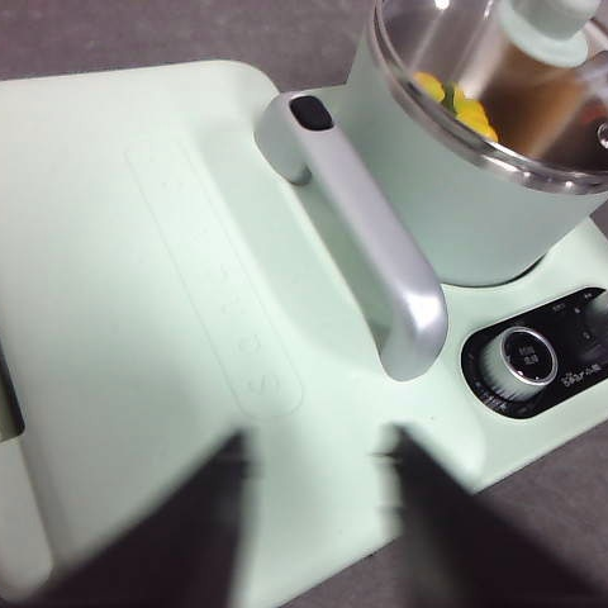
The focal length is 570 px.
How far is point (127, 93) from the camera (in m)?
0.284
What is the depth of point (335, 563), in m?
0.204
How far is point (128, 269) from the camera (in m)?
0.236
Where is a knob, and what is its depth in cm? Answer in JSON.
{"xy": [518, 361], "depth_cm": 28.0}
